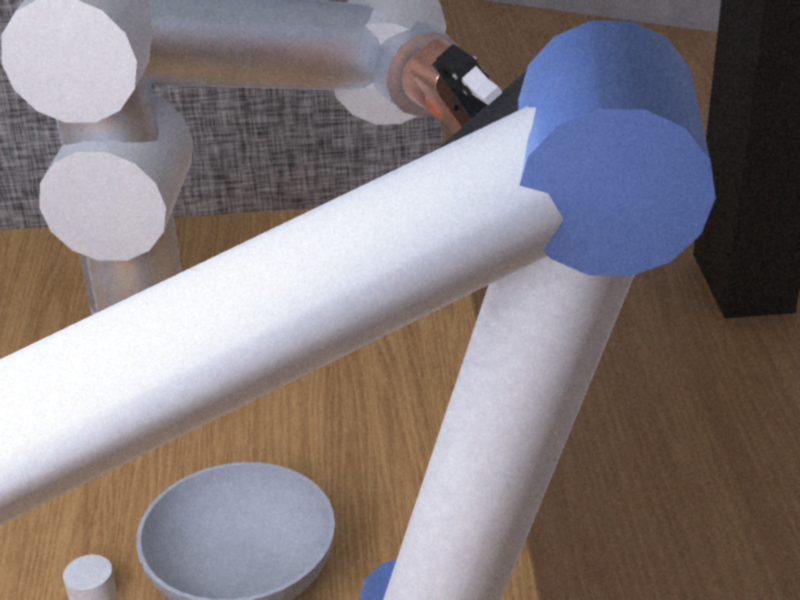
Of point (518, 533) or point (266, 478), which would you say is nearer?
point (518, 533)

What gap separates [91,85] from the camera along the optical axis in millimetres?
890

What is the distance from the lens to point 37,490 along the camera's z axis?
19.52 inches

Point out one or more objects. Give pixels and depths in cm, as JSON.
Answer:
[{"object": "cap", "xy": [90, 579], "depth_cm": 89.3}]

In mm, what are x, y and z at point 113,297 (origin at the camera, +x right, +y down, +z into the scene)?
(-214, -2, 1008)

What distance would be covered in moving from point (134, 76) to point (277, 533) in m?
0.329

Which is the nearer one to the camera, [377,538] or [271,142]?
[377,538]

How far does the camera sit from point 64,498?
3.255ft

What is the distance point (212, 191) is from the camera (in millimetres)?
1496

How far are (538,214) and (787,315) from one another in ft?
6.580

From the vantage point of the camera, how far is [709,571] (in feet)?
6.254

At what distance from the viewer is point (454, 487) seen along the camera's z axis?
616mm

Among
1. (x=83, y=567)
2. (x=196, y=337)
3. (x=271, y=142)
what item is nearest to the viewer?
(x=196, y=337)

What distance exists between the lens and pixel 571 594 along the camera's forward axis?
6.164 ft

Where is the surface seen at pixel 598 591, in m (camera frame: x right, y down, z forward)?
(0.277, 0.407, 1.882)

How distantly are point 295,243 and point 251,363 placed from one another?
0.155ft

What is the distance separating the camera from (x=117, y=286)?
1.001 metres

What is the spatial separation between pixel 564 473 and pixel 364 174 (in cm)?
77.0
